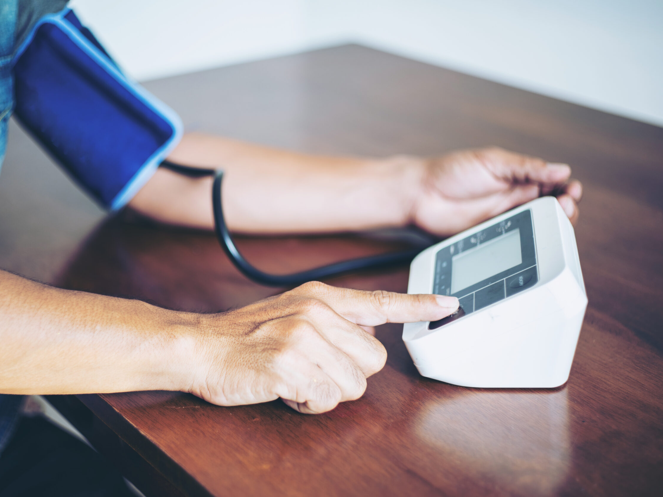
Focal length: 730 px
width of the white blood pressure monitor near (502,301) = 11.1 cm
3D distance between the white blood pressure monitor near (502,301) and the blue blood pressure cuff near (89,110) = 36.7 cm
the blue blood pressure cuff/the white blood pressure monitor near (502,301) farther from lens = the blue blood pressure cuff
